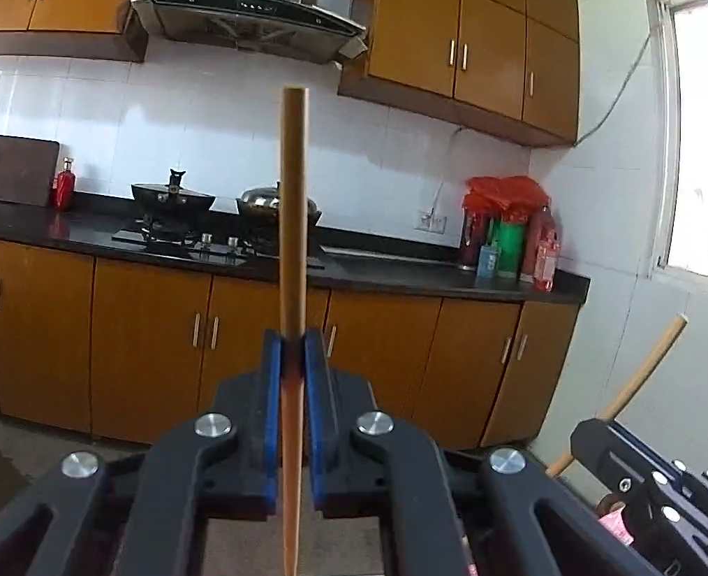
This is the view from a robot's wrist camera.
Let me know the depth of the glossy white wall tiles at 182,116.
164.5 cm

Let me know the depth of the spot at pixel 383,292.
147.0 cm

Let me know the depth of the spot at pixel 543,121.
176.8 cm

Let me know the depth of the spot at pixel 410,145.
199.2 cm

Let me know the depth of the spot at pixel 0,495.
87.5 cm

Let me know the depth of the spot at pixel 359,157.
192.8 cm

